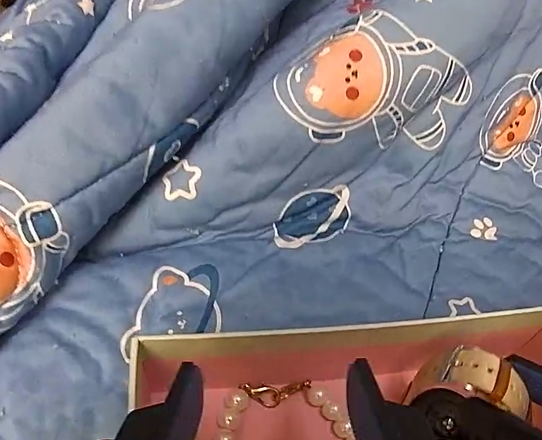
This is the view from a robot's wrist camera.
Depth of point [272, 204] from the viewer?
0.243 meters, roughly.
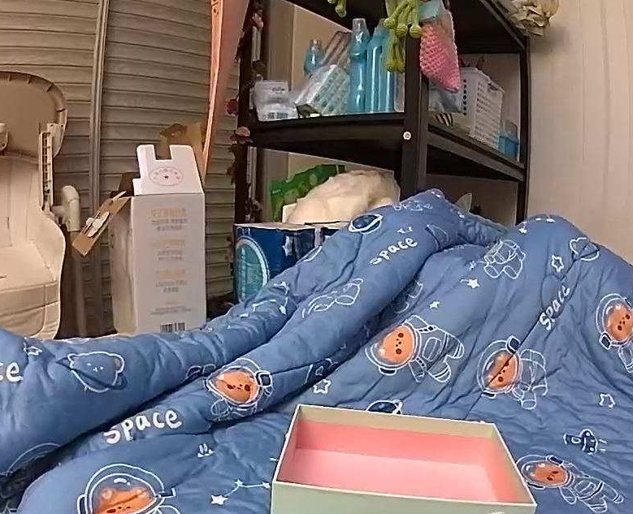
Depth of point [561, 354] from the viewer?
0.601 meters, roughly.
